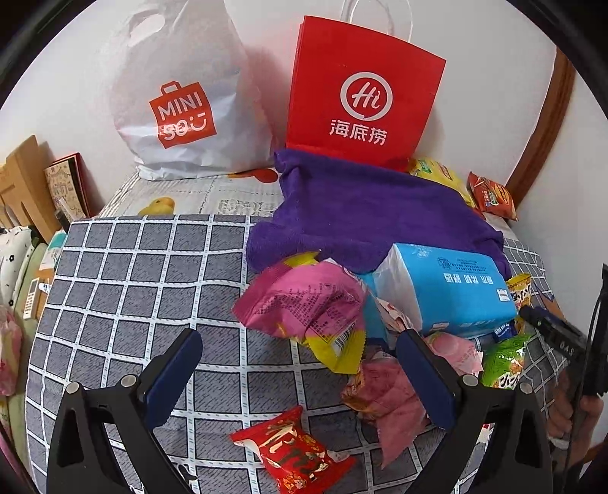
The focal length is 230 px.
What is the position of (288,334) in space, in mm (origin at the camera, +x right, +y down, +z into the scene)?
(-8, 51, 167)

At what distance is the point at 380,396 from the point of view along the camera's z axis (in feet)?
0.399

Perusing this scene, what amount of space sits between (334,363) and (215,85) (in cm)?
33.0

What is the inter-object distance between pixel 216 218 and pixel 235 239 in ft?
0.124

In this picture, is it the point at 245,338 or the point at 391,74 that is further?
the point at 391,74

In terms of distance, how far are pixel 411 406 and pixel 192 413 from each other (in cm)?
15.2

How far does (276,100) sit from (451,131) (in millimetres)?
403

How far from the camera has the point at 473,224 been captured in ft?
1.054

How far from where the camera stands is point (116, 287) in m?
0.186

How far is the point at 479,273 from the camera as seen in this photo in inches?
7.52

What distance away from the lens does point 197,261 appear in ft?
0.731

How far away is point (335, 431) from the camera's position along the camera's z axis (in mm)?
140

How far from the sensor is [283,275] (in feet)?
0.556

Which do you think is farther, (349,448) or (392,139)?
(392,139)

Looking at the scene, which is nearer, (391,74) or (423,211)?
(391,74)

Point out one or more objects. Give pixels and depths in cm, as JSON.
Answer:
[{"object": "red snack packet", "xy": [292, 452], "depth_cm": 10.9}, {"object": "checked cloth", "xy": [133, 274], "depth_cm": 19.8}]

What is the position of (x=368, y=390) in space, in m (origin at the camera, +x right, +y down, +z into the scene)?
(0.043, 0.078, 0.125)

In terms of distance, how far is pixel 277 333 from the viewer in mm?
166
